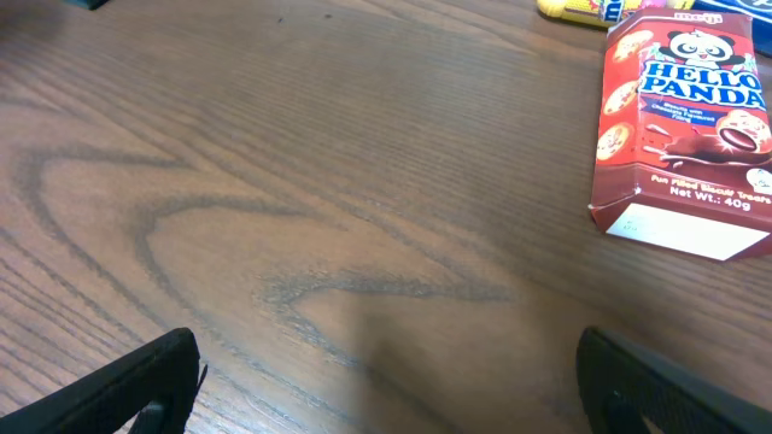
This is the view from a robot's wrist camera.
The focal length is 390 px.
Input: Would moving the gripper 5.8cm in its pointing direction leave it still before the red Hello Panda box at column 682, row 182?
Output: Yes.
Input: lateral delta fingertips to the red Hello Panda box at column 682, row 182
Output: 131mm to the right to line up with the red Hello Panda box at column 682, row 182.
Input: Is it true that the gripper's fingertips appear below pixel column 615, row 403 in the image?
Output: No.
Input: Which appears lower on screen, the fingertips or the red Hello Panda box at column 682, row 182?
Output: In the picture, the fingertips appear lower than the red Hello Panda box at column 682, row 182.
